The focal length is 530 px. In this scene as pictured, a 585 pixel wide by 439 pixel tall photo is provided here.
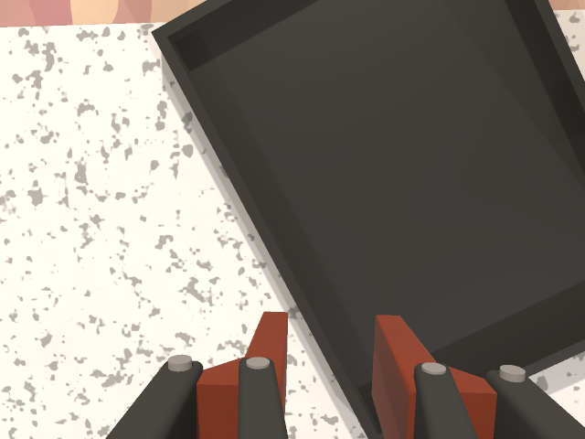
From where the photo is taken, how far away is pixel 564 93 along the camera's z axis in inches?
9.73

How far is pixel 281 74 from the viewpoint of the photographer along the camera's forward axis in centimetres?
25.4

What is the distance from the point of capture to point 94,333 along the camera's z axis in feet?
0.913

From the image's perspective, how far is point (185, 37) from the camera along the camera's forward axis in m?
0.253

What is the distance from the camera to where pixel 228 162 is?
24.7cm

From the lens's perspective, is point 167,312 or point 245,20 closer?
point 245,20

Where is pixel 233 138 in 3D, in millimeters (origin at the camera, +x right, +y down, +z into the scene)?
(-29, -40, 259)

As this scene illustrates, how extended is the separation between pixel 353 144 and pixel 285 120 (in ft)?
0.115

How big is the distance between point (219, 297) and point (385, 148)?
113 mm

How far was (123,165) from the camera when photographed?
0.266 metres

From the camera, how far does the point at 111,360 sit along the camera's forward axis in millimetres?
280

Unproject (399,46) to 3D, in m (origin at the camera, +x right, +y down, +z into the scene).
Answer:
(0.051, -0.082, 0.250)

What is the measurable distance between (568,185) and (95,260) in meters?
0.238

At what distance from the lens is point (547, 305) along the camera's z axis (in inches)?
10.35

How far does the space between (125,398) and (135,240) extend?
86 millimetres

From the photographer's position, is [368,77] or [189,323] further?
[189,323]

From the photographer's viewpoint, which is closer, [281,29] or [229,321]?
[281,29]
